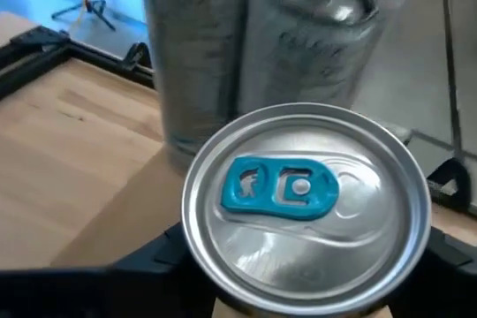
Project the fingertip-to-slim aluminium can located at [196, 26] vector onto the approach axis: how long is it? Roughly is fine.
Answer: 0.05m
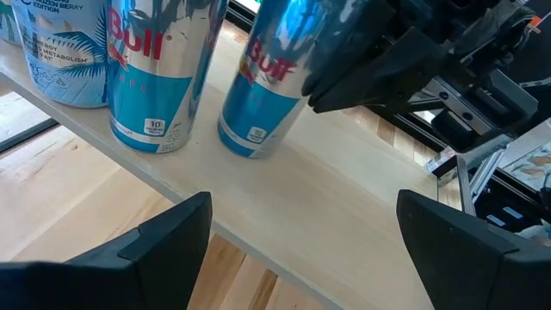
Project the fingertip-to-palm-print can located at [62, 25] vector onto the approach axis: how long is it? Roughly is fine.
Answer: 0.06m
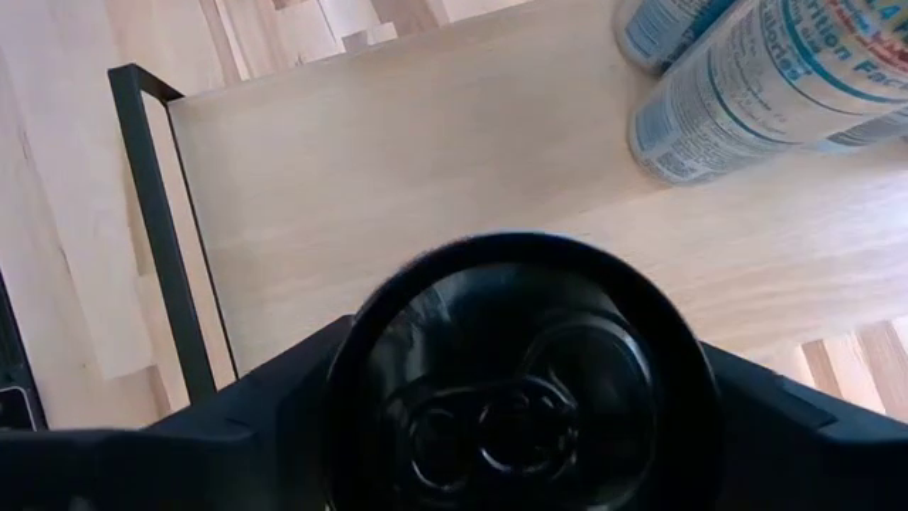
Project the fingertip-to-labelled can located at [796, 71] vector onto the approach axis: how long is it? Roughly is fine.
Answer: 0.03m
